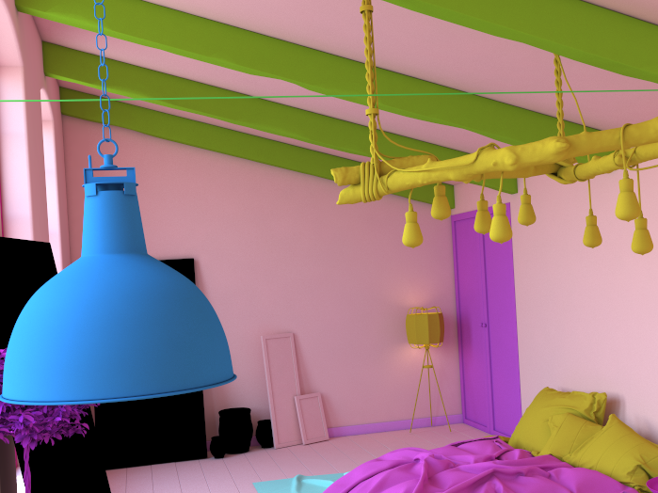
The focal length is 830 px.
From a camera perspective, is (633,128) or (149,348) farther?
(633,128)

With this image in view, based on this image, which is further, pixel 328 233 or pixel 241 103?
pixel 328 233

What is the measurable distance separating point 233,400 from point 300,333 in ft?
3.57

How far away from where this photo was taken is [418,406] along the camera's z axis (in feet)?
33.1

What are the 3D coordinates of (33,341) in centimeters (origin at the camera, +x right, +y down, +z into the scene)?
(-62, 20, 176)

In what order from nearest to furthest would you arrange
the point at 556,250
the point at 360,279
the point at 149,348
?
the point at 149,348, the point at 556,250, the point at 360,279

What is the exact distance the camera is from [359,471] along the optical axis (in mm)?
6565

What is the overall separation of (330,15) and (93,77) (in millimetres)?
3012

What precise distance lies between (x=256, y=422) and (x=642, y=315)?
4.84 meters

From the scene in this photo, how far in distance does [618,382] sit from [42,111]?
229 inches

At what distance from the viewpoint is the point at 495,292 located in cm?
915

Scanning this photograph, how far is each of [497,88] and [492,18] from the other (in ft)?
6.29

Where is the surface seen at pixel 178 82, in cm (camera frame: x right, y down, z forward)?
(-138, -150, 777)

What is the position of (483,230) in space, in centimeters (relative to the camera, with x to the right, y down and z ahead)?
(80, -8, 430)

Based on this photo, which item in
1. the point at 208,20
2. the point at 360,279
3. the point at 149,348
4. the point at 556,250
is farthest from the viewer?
the point at 360,279

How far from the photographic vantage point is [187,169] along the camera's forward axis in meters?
9.61

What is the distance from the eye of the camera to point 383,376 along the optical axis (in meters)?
10.0

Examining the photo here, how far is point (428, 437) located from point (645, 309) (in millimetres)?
3717

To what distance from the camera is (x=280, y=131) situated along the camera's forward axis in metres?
7.97

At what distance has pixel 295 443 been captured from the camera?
949 cm

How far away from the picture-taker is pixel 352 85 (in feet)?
20.5

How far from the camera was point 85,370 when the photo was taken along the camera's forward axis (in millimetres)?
1706

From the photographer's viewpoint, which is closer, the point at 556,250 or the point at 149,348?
the point at 149,348
